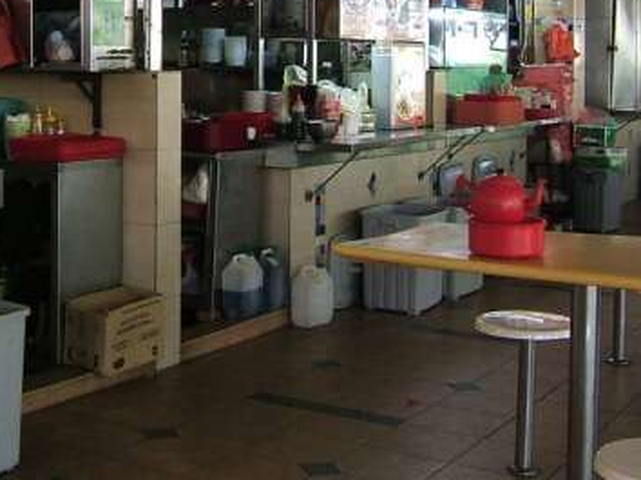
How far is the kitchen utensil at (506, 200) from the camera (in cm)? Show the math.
Edge pixels: (460, 190), (544, 190)
Real size ≈ 25.6 cm
Size in the image = 544 - 460 = 84 px
Focal length ≈ 1100 px
Depth = focal length * real size / size in the image = 1100 * 25.6 / 84 = 335.2 cm
